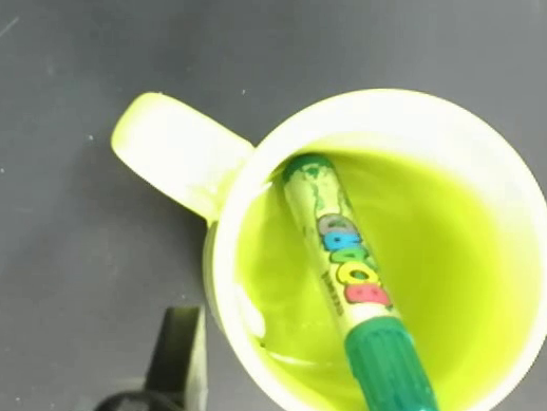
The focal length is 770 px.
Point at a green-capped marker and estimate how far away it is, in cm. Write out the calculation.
Pixel: (378, 342)
Endpoints: (335, 314), (388, 293)
Apparent span = √((388 - 335)² + (314 - 293)²) = 57 px
Physical span ≈ 1.5 cm
Distance from the camera = focal length · physical span / apparent span = 770 · 1.5 / 57 = 20.3 cm
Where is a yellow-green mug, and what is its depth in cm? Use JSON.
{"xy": [476, 316], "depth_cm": 21.6}
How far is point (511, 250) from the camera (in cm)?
20.7
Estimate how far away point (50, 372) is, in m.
0.271
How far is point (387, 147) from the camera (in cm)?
23.7
